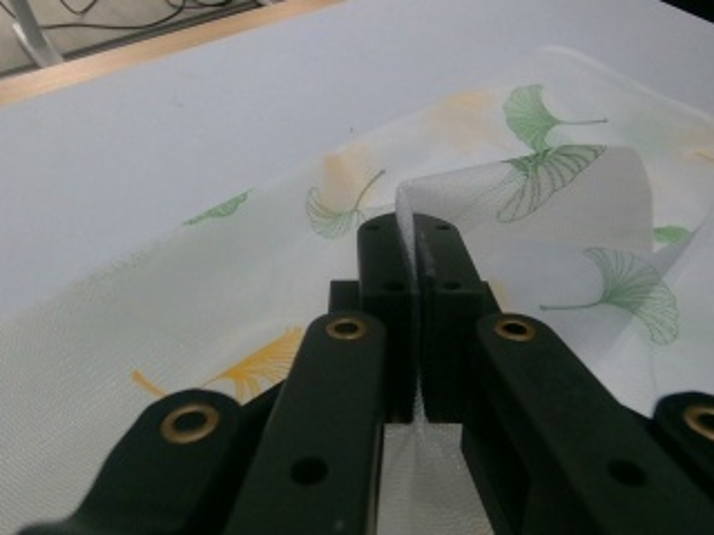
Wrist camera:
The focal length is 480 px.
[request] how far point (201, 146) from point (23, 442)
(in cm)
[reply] 16.1cm
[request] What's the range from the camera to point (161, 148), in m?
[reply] 0.257m
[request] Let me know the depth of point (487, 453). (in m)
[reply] 0.076m
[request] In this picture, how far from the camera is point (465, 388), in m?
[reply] 0.084m
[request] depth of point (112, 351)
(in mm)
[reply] 183mm
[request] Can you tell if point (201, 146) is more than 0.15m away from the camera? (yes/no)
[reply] Yes
